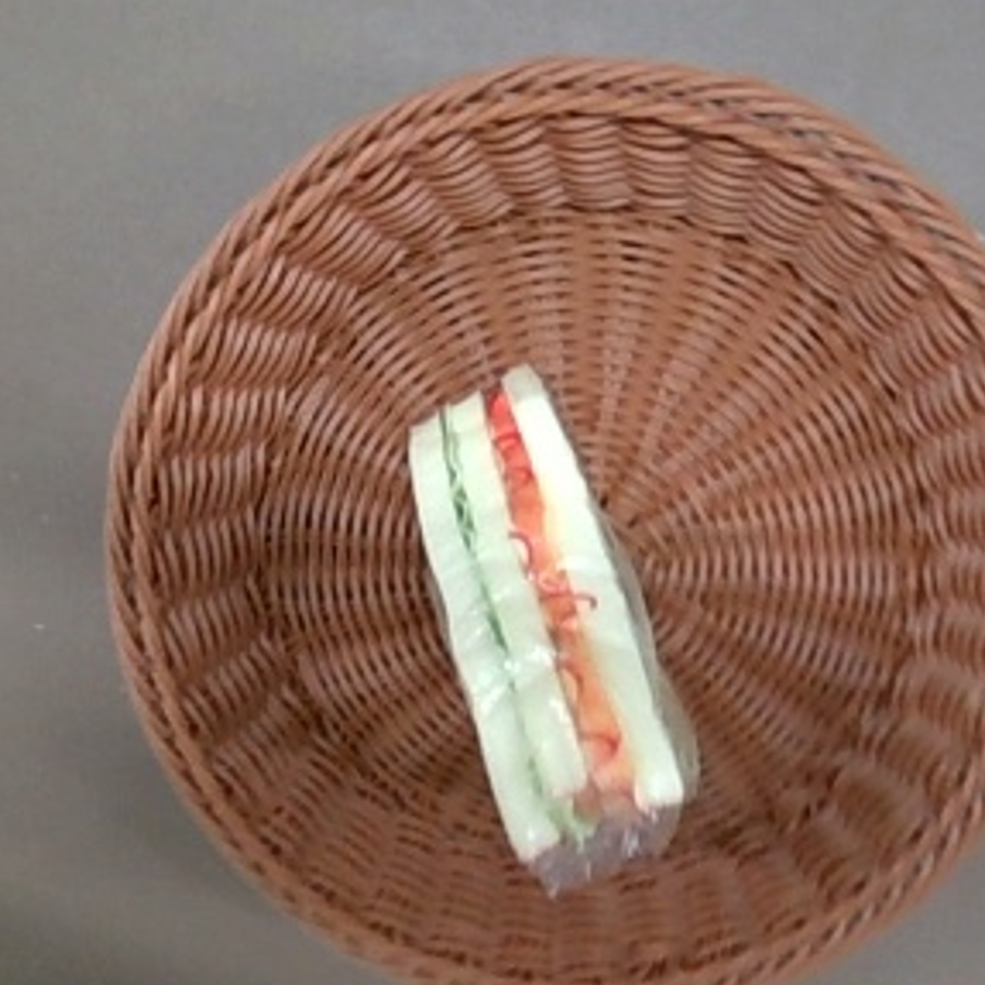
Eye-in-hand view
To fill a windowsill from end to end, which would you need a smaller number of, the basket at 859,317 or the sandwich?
the basket
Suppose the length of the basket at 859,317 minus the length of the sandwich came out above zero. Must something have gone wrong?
no
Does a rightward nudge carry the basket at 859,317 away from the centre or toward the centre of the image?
away from the centre
